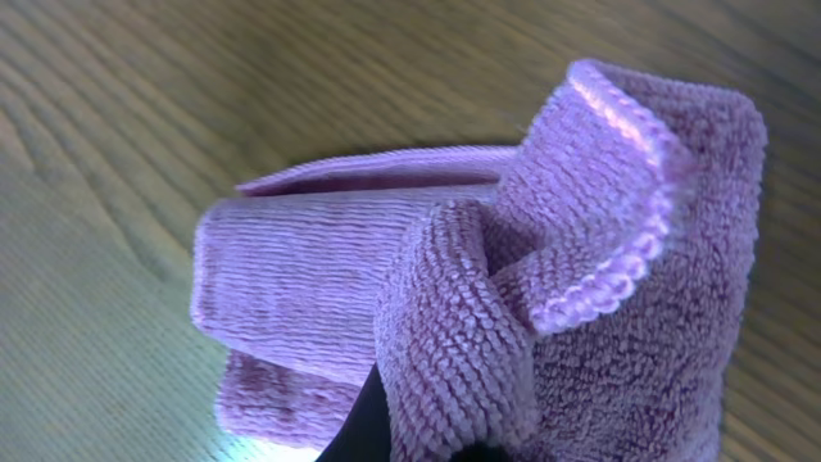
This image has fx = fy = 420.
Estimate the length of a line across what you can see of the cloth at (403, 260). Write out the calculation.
Physical span: about 16.7 cm
Opposite edges: (195, 260), (752, 260)
Span in the image = 752 - 195 = 557 px
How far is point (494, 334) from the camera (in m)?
0.068
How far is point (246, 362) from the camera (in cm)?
15.7
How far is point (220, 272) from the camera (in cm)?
14.9
